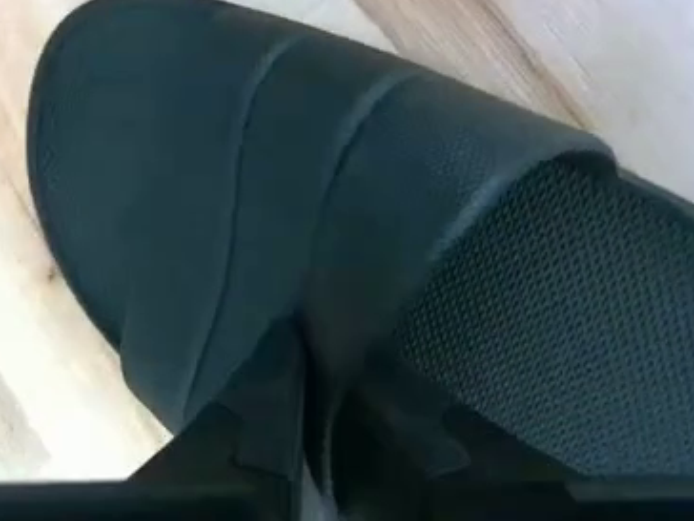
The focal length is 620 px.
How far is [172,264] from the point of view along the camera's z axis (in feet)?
0.437

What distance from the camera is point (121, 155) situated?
14.2 centimetres

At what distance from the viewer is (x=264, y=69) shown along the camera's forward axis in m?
0.127

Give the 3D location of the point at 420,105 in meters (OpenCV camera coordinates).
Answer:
(0.012, -0.027, 0.111)

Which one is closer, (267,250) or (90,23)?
(267,250)

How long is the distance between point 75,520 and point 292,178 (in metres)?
0.090

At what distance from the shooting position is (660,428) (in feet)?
0.398

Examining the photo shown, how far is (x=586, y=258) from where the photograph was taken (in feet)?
0.394

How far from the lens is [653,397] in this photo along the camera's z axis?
0.121 meters

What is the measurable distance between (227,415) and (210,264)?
0.060 meters

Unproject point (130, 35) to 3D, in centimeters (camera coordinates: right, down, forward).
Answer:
(-5.2, -5.4, 14.3)

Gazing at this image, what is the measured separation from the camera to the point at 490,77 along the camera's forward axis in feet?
0.491

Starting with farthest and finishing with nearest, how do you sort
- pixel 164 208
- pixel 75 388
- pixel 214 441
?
1. pixel 75 388
2. pixel 164 208
3. pixel 214 441

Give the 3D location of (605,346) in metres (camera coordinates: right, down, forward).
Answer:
(0.047, 0.016, 0.121)

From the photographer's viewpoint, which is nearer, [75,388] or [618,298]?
[618,298]

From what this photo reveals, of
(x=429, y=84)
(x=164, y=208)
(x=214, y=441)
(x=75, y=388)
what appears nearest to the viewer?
(x=214, y=441)

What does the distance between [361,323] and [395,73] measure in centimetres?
4.8

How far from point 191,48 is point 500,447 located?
108 mm

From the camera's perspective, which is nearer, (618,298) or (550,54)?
(618,298)

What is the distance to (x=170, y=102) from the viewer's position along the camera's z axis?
0.136 m

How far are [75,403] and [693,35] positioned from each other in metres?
0.193

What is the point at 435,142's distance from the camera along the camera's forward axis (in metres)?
0.106

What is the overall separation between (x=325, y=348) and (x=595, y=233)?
5.4 cm
